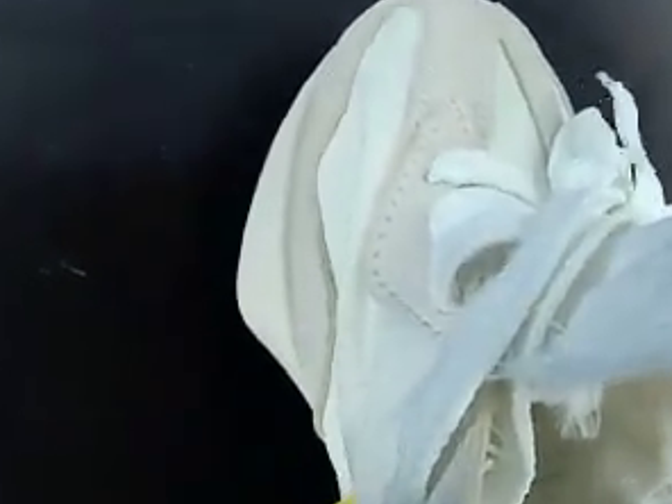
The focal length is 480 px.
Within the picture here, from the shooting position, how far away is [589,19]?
0.24 m

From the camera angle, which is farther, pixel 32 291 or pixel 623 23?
pixel 623 23

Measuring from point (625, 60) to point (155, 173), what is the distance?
0.26m

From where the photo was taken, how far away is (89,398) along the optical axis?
144 mm

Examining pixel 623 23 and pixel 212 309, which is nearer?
pixel 212 309

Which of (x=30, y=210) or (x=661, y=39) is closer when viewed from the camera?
(x=30, y=210)

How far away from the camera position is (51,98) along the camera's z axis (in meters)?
0.16

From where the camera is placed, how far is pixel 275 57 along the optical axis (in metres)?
0.18

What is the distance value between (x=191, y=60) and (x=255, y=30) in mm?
29

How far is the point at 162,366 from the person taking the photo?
0.15 m

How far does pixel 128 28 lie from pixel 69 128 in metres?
0.05

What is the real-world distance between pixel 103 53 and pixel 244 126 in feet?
0.23

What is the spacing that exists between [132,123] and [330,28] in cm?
9.0

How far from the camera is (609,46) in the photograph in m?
0.23

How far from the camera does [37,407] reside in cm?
13.8

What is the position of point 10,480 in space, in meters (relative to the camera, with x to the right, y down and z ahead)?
(-0.121, 0.076, 0.130)

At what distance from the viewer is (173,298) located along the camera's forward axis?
157 mm

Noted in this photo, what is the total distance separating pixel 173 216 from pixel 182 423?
71mm

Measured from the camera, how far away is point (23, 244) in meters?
0.15

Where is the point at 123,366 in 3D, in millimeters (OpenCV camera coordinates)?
(-73, 37, 149)

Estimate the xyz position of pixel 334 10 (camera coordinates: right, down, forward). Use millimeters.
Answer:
(-2, -107, 194)
